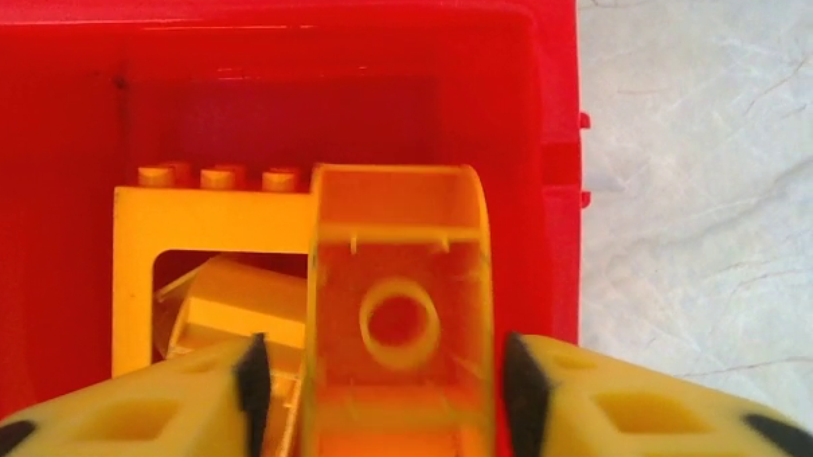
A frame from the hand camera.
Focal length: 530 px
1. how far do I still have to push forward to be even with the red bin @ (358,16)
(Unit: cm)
2.5 centimetres.
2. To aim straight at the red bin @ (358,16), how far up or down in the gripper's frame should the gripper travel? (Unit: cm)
5.5 centimetres up.
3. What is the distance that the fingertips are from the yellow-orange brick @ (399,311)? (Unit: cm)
1.4 centimetres.
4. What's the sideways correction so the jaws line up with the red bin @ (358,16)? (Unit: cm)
0.5 centimetres to the left.
